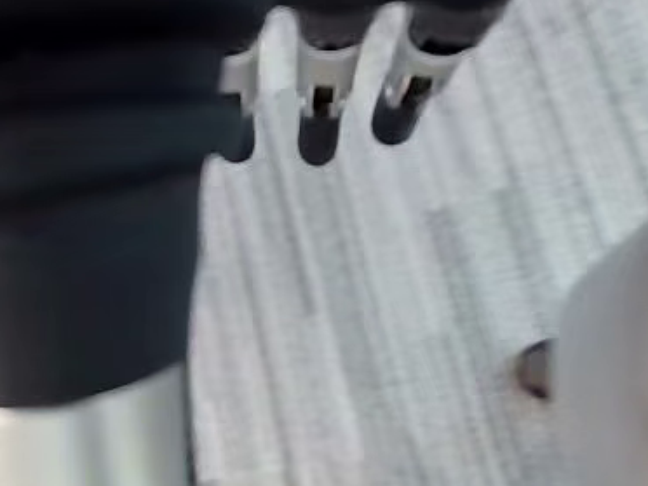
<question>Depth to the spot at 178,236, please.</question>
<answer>0.060 m</answer>
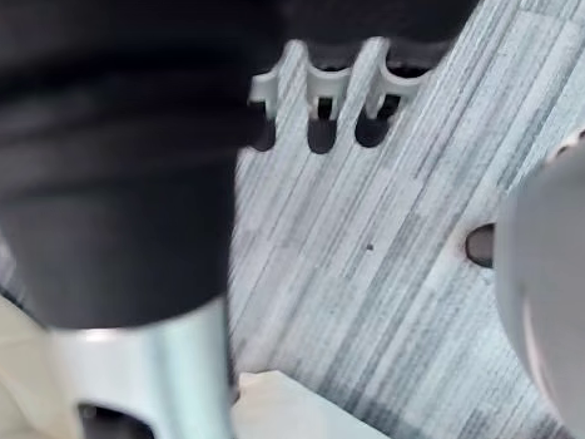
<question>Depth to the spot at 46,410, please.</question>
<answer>0.543 m</answer>
